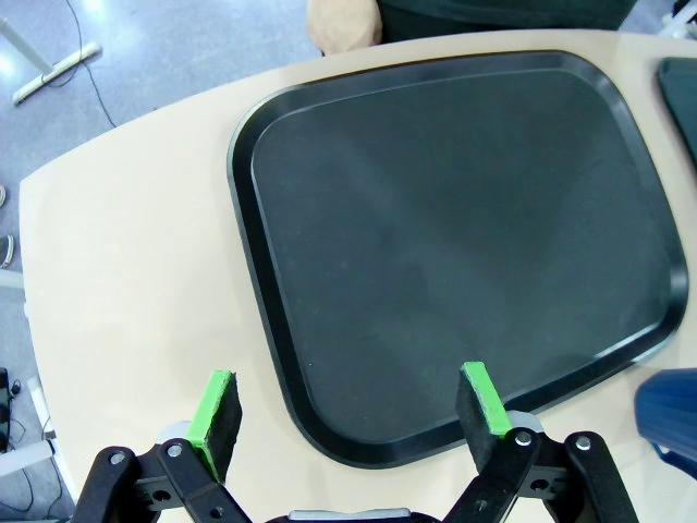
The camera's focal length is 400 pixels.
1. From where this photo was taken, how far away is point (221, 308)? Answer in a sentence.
From the viewpoint of this photo, point (221, 308) is 25.0 centimeters away.
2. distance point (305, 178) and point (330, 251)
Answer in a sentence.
As the crow flies, point (305, 178) to point (330, 251) is 5.3 centimeters.
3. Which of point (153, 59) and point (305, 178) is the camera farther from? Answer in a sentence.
Looking at point (153, 59) and point (305, 178), the one further back is point (153, 59).
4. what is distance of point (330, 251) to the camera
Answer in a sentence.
The distance from the camera to point (330, 251) is 25.4 centimeters.
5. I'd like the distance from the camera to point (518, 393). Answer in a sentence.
The camera sees point (518, 393) at a depth of 24.4 centimeters.
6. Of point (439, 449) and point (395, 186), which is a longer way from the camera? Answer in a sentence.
Of point (439, 449) and point (395, 186), the more distant from the viewpoint is point (395, 186).
